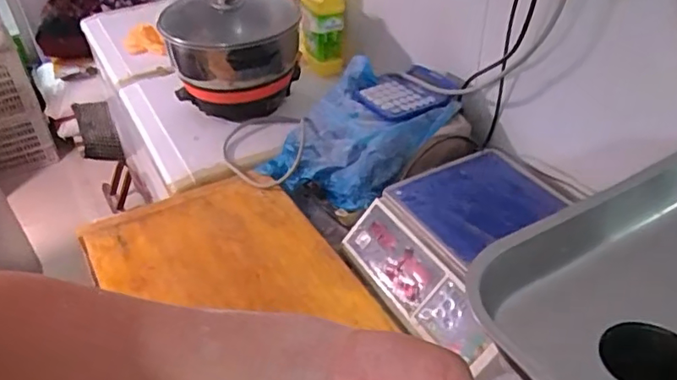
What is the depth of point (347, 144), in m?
0.936
